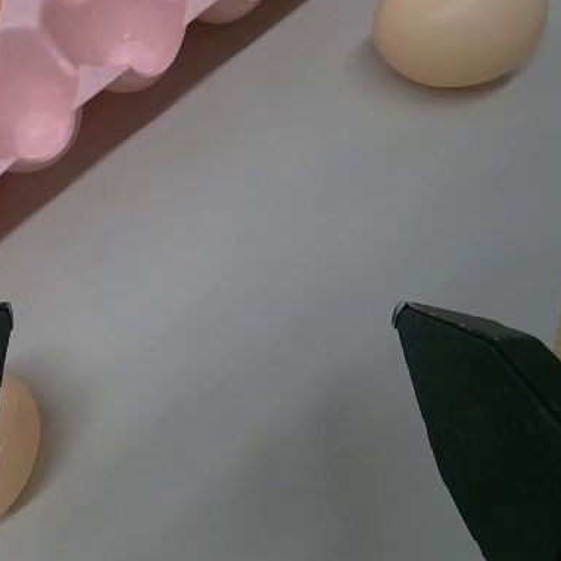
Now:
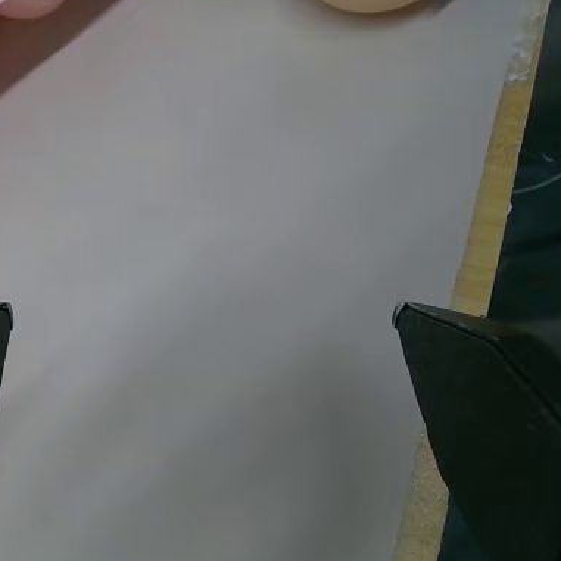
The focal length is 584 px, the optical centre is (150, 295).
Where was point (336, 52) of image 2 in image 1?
[425, 125]
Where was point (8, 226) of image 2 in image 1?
[104, 285]
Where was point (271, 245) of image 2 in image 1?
[360, 313]
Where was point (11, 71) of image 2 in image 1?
[109, 139]
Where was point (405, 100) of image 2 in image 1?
[496, 174]
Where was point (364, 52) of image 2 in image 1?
[453, 125]
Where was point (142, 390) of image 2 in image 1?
[231, 451]
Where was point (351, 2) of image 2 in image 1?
[441, 78]
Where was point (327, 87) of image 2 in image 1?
[416, 160]
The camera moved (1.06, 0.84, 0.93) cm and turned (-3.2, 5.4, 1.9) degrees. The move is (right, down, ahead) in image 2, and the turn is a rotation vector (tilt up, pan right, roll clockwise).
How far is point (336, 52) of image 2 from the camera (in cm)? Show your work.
Match in image 1: (425, 125)
Lens distortion: small
Corrected for the turn = (425, 125) rotated by (3.2, -5.4, -1.9) degrees = (359, 88)
Shift in y = 88 - 52 = 36 px
Pixels from centre = 88 - 295 = -207 px
Depth = (focal length * move down - pixels from centre * move ahead) / shift = (584 * 0.84 - (-207) * 0.93) / 36 = (490.56 - (-192.51)) / 36 = 683.07 / 36 = 19.0 cm
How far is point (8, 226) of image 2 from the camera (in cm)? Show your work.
Match in image 1: (104, 285)
Lens distortion: small
Corrected for the turn = (104, 285) rotated by (3.2, -5.4, -1.9) degrees = (47, 254)
Shift in x = 47 - 8 = 39 px
Pixels from centre = 47 - 150 = -103 px
Depth = (focal length * move right - pixels from centre * move ahead) / shift = (584 * 1.06 - (-103) * 0.93) / 39 = (619.04 - (-95.79)) / 39 = 714.83 / 39 = 18.3 cm
